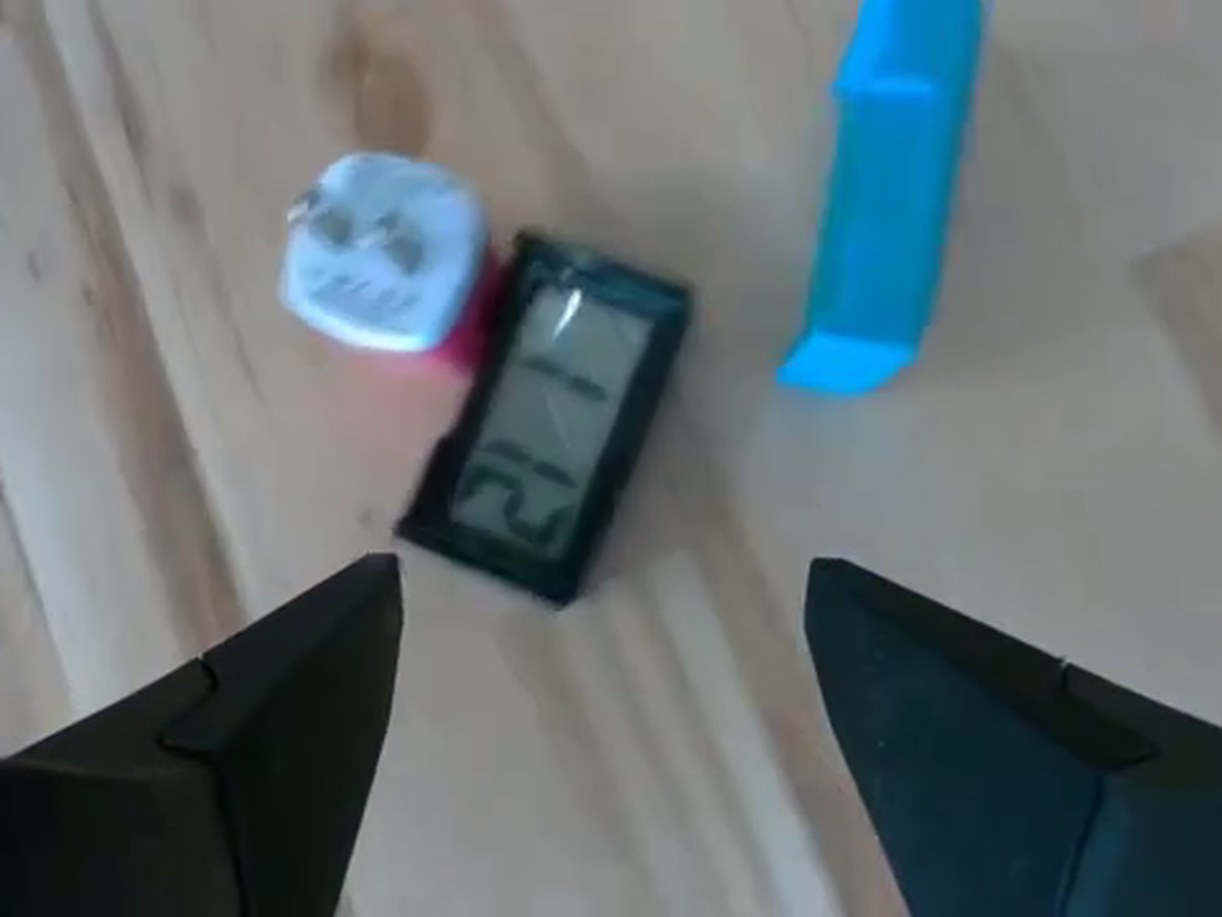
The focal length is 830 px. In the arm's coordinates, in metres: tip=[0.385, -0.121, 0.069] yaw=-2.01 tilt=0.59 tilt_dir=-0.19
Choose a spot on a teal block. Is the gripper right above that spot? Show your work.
Teal block: at (882, 189)
Where the gripper would land: (635, 621)
Offset right in the picture ≈ 0.042 m
Offset up in the picture ≈ 0.062 m
Picture right, in the arm's axes = (cos(yaw), sin(yaw)) = (cos(-2.01), sin(-2.01)) = (-0.425, -0.905)
Picture up, in the arm's axes = (-sin(yaw), cos(yaw)) = (0.905, -0.425)
Move = offset right * picture right + offset up * picture up = 0.042 * (-0.425, -0.905) + 0.062 * (0.905, -0.425) = (0.038, -0.064) m
Target = tip + move = (0.385, -0.121) + (0.038, -0.064) = (0.423, -0.185) m
Length of the move = sqrt(0.038^2 + (-0.064)^2) = 0.074 m
Lined up (within 0.02 m)? 0.074 >= 0.02, so no
